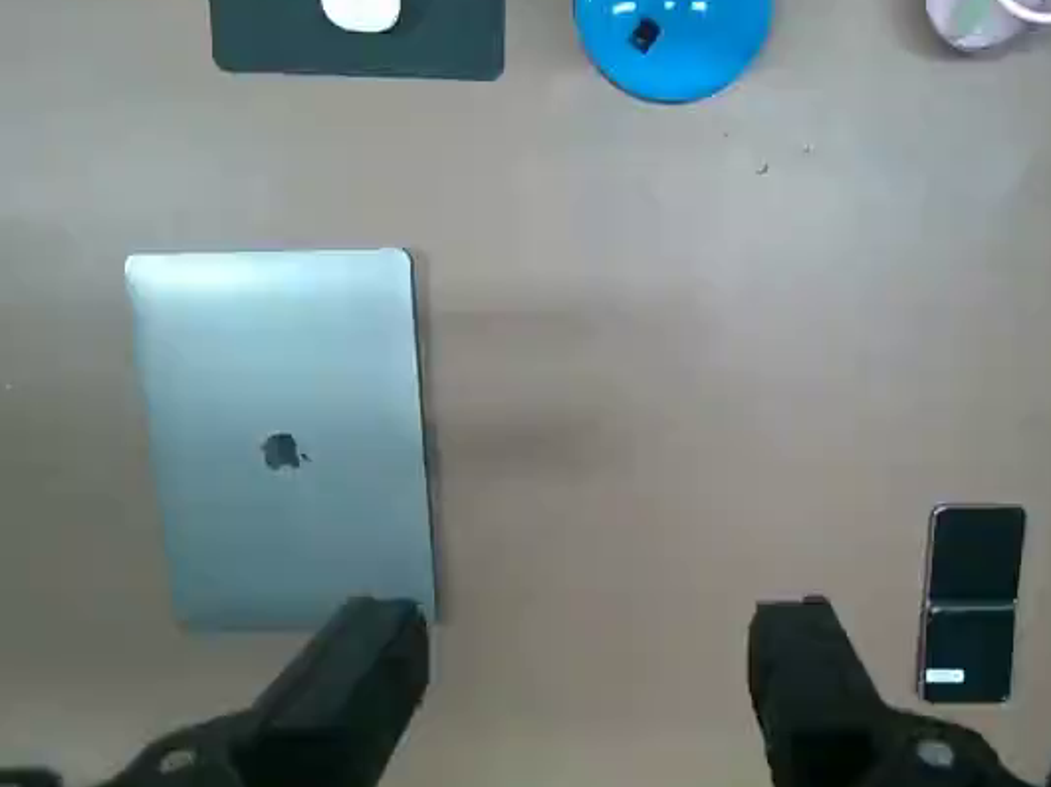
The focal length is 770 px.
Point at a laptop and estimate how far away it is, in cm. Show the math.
Position in the image: (278, 361)
Edges: (268, 251), (293, 627)
Size in pixels = sqrt((293 - 268)**2 + (627 - 251)**2) = 377 px
Physical size ~ 29.9 cm
Distance from the camera = focal length * physical size / size in pixels = 770 * 29.9 / 377 = 61.1 cm
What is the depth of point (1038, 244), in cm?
56.9
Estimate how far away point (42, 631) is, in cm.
61.9
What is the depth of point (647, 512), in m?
0.604
